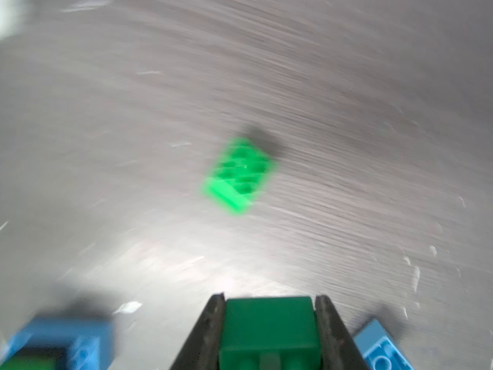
1. Is the bright green brick at 239,174's width under 2 centimeters? True or false?
False.
2. Which is closer: the loose blue brick at 382,353, the dark green brick at 269,332?
dark green brick
3. Depth of the bright green brick at 239,174 from the viewer (centimeters)? Leave out the unit.
17.7
4. How far off is the bright green brick at 239,174 from the loose blue brick at 382,353 (centimeters)? Leave out the unit.
15.8
